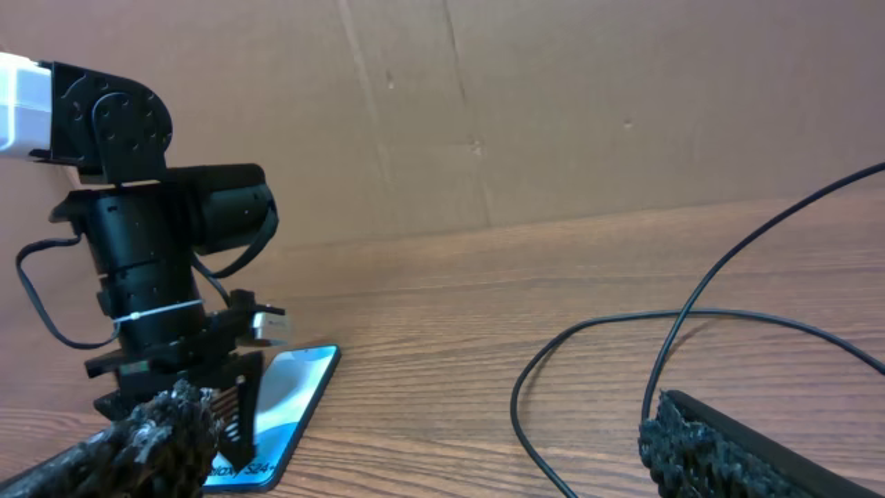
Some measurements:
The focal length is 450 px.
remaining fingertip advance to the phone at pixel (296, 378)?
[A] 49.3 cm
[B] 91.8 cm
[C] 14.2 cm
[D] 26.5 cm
D
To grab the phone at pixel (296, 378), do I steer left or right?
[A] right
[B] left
B
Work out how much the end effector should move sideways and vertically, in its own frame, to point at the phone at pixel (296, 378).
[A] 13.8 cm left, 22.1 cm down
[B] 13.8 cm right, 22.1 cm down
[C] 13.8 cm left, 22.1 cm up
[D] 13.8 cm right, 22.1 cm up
A
